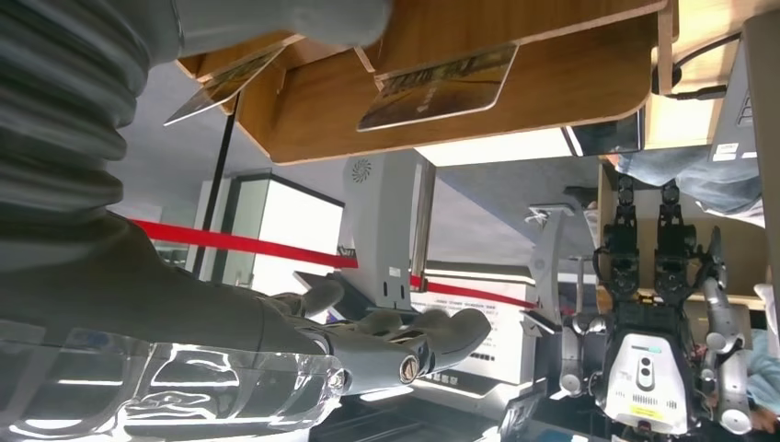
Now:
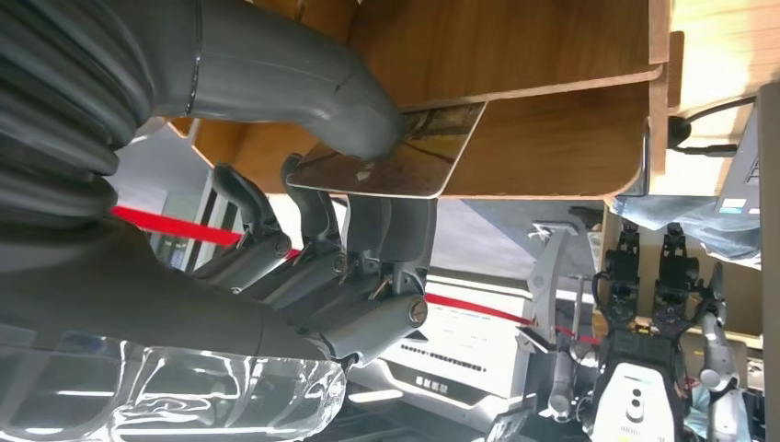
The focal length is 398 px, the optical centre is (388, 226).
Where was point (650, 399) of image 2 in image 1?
[659, 366]
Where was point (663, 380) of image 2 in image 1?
[670, 347]
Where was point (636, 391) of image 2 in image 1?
[645, 360]
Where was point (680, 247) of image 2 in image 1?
[676, 216]
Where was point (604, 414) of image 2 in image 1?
[616, 386]
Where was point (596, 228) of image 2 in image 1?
[592, 206]
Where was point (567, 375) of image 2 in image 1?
[574, 352]
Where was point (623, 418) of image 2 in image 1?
[634, 387]
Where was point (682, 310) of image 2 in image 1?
[683, 277]
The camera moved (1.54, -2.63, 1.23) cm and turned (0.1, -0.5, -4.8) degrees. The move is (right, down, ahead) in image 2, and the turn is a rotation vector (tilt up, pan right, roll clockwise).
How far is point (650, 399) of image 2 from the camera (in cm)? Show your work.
Match in image 1: (659, 366)
Lens distortion: small
With the camera's turn undone = (659, 366) rotated by (-0.1, 0.5, 4.8) degrees = (651, 390)
Disparity in y = 390 - 399 = -9 px, too small to triangulate
Estimated depth ≈ 150.8 cm
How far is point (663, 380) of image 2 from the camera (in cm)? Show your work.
Match in image 1: (670, 347)
Lens distortion: small
With the camera's turn undone = (670, 347) rotated by (-0.1, 0.5, 4.8) degrees = (664, 372)
Disparity in y = 372 - 380 = -8 px, too small to triangulate
Estimated depth ≈ 149.4 cm
